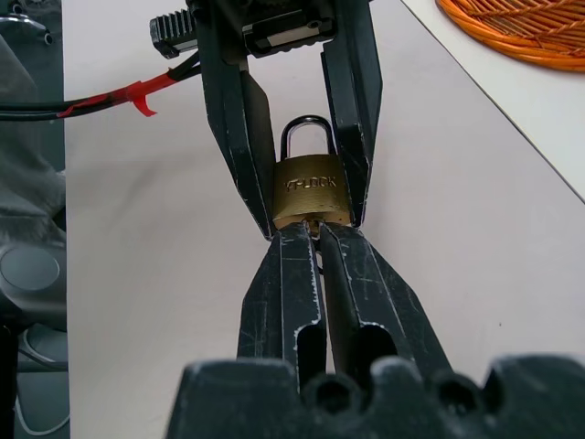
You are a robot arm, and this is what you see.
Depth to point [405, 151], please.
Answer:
about 298mm
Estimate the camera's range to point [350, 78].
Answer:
about 102mm
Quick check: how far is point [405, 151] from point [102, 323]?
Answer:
about 256mm
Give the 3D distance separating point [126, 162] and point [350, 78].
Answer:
about 240mm
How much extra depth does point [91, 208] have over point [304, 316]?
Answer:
about 204mm
